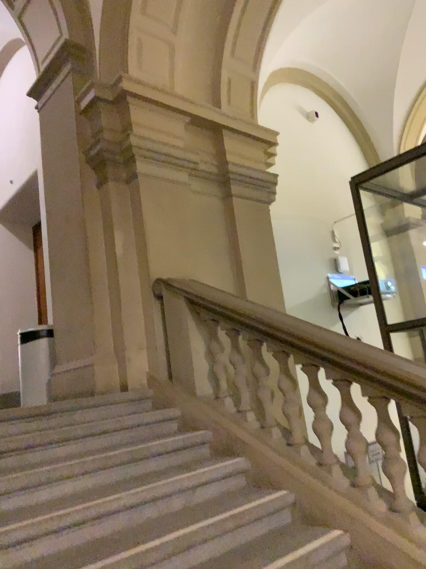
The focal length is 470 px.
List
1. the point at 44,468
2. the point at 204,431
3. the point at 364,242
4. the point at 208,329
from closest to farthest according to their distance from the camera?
1. the point at 44,468
2. the point at 204,431
3. the point at 208,329
4. the point at 364,242

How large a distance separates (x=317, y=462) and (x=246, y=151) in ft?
10.4

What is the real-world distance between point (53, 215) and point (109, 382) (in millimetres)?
1670

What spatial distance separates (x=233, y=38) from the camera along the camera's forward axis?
16.0 ft

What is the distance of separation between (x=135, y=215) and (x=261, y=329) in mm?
1629

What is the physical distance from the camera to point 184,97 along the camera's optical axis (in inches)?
172

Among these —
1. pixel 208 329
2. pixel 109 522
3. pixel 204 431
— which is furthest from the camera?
pixel 208 329

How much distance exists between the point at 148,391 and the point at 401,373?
1985 mm

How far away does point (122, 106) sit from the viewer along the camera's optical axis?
405cm

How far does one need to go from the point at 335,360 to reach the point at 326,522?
81cm

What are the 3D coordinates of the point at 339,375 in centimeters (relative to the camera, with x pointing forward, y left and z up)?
(251, -68, -52)

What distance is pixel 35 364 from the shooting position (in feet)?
14.0

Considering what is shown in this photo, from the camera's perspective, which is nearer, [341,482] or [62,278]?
[341,482]

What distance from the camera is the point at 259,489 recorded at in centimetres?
270

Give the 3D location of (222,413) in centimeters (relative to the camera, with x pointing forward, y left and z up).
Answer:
(308, -6, -88)

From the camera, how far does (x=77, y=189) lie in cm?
406

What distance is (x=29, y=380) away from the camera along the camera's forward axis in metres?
4.31

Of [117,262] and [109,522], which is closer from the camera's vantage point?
[109,522]

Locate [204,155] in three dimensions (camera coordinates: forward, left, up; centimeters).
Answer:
(451, 7, 117)

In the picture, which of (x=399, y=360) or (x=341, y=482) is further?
(x=341, y=482)

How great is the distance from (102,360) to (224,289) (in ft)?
4.56

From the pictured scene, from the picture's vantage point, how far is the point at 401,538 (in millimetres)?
2141

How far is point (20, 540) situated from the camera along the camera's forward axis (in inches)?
76.2
